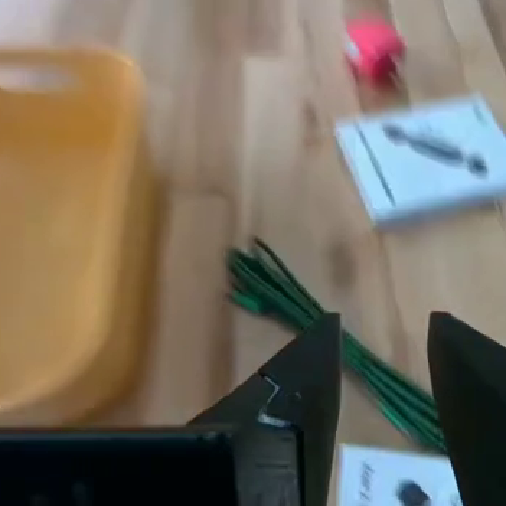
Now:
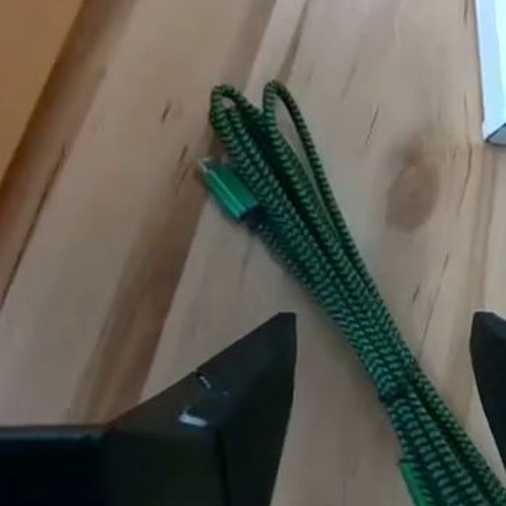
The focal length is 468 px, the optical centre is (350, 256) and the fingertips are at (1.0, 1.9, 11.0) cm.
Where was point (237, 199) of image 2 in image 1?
[253, 302]
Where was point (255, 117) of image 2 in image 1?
[252, 261]
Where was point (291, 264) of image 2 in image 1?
[294, 326]
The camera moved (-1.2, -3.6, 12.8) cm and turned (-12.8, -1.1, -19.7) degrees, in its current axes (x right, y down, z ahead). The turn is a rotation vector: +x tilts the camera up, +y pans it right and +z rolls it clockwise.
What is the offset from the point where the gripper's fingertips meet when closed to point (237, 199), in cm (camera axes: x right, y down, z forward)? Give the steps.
Match in image 1: (253, 302)
Lens distortion: small
Without the rotation = (253, 302) rotated by (12.8, 1.1, 19.7) degrees = (269, 165)
Disparity in y = 165 - 199 = -34 px
Pixels from centre = 165 - 256 = -91 px
Depth = (focal length * move down - pixels from centre * move ahead) / disparity = (468 * (-3.6) - (-91) * 12.8) / (-34) = (-1684.8 - (-1164.8)) / (-34) = -520 / (-34) = 15.3 cm
Right of the camera = (x - centre x) * depth / focal length = (237 - 350) * 15.3 / 468 = -3.7 cm
Down from the camera = (y - centre y) * depth / focal length = (199 - 256) * 15.3 / 468 = -1.9 cm
Offset = (right, down, depth) - fingertips = (-3.7, -1.9, 15.3) - (1.0, 1.9, 11.0) = (-4.7, -3.8, 4.3) cm
Between the fingers? no
